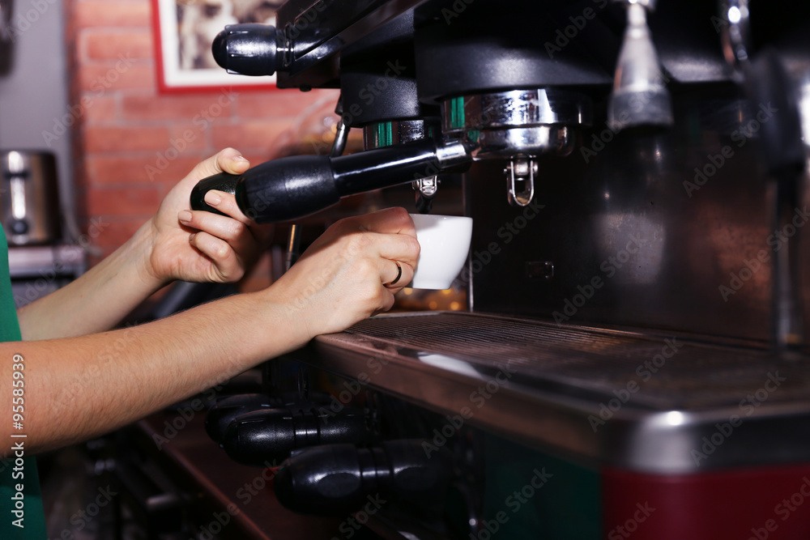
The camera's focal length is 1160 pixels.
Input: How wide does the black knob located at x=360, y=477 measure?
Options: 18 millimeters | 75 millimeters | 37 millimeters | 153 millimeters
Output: 37 millimeters
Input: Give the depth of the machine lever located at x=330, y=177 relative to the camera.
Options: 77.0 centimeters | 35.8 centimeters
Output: 77.0 centimeters
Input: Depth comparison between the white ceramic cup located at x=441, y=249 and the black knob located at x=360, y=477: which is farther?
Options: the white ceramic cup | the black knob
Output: the white ceramic cup
